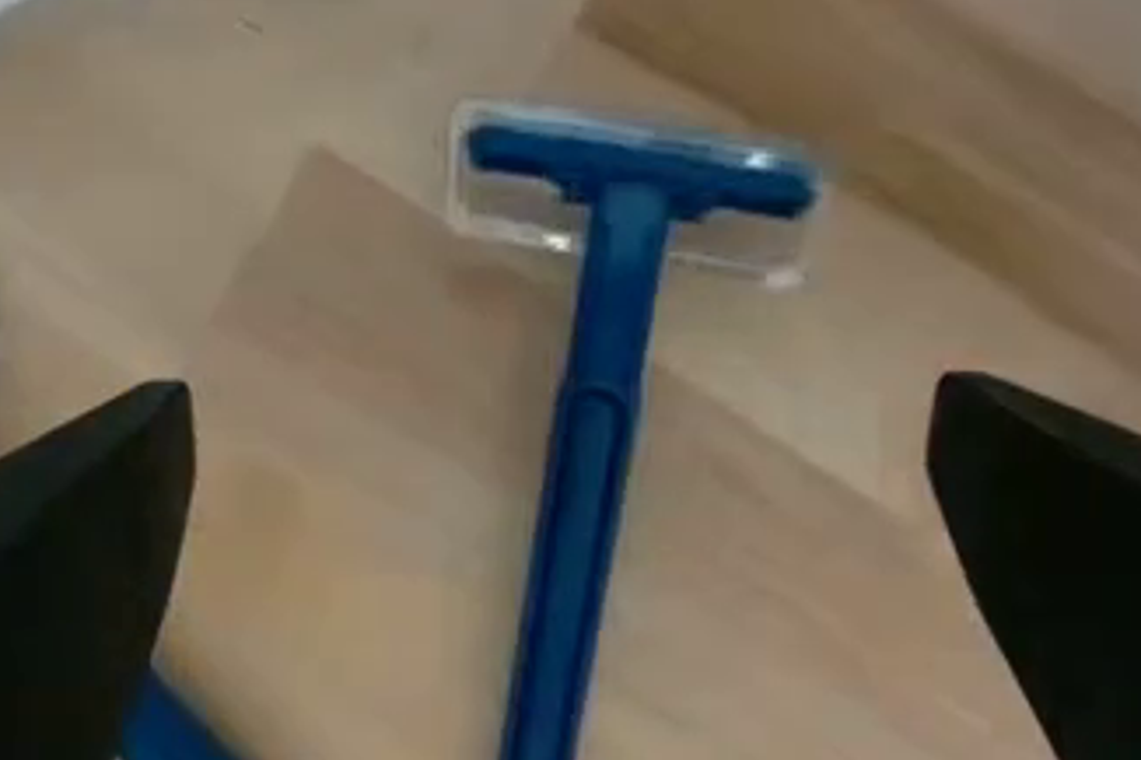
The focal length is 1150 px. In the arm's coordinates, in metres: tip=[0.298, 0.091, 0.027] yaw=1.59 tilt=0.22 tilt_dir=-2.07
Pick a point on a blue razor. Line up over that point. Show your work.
Blue razor: pixel (652, 180)
Where the gripper would land: (620, 329)
Error right in the image ≈ 0.003 m
Error up in the image ≈ 0.019 m
Image right, in the arm's axes = (cos(yaw), sin(yaw)) = (cos(1.59), sin(1.59)) = (-0.019, 1.000)
Image up, in the arm's axes = (-sin(yaw), cos(yaw)) = (-1.000, -0.019)
Move = error right × image right + error up × image up = 0.003 × (-0.019, 1.000) + 0.019 × (-1.000, -0.019) = (-0.019, 0.003) m
Goal = tip + move = (0.298, 0.091) + (-0.019, 0.003) = (0.279, 0.094) m
Length of the move = √((-0.019)² + 0.003²) = 0.019 m
Lined up before the move (within 0.02 m)? 0.019 < 0.02, so yes
